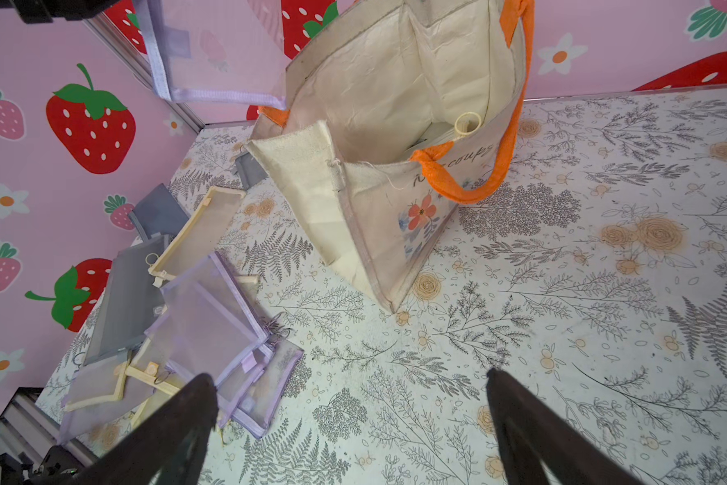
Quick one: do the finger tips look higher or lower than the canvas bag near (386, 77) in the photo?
lower

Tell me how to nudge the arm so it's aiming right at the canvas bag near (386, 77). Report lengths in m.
right 0.051 m / up 0.099 m

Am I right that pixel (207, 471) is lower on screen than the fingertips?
yes

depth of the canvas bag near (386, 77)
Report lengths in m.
0.416 m

